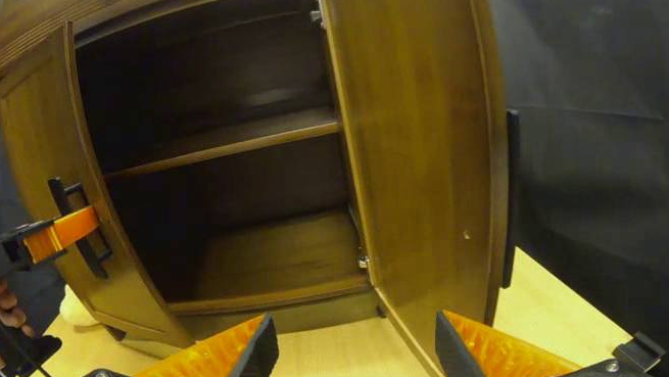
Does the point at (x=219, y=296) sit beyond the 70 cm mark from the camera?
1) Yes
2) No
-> 2
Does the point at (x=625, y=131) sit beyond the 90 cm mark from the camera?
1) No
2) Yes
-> 1
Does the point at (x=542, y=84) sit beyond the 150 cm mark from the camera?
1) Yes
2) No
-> 2
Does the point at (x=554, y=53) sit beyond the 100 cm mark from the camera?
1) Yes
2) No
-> 2
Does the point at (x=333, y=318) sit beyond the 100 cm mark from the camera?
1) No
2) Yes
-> 1
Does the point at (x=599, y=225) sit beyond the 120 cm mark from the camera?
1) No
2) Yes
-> 1
